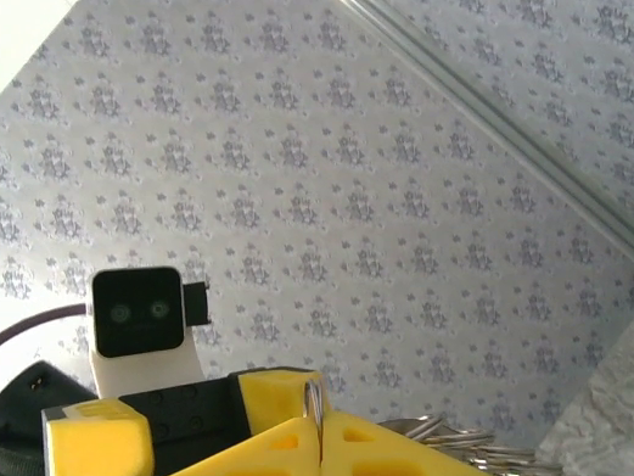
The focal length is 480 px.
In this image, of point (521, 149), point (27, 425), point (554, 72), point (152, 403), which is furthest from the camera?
point (521, 149)

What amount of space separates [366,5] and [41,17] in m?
2.089

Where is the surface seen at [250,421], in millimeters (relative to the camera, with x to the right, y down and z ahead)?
(-29, 80, 203)

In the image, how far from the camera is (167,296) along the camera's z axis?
23.4 centimetres

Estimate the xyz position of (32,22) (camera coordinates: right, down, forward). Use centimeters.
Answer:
(-128.0, -96.7, 215.0)

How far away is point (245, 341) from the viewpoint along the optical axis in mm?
710

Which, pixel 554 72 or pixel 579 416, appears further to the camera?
pixel 579 416

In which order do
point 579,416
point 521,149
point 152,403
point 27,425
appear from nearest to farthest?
1. point 152,403
2. point 27,425
3. point 579,416
4. point 521,149

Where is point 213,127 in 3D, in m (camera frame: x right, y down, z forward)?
(-0.154, -0.165, 0.714)

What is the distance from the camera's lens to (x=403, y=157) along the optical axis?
740 mm

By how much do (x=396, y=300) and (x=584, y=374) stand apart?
0.339m

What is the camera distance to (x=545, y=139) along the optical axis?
722 millimetres

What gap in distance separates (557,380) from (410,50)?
1.871ft

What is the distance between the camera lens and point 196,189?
71.0cm

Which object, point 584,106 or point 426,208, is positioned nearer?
point 584,106

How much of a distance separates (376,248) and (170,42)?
435mm

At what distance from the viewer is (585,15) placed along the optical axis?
49.5 centimetres

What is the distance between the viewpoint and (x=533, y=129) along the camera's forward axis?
724 mm

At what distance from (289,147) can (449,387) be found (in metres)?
0.449

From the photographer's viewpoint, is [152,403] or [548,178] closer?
[152,403]

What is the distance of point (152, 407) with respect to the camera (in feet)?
0.690

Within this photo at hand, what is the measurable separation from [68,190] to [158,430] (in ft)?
1.924

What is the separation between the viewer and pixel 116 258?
2.284 feet
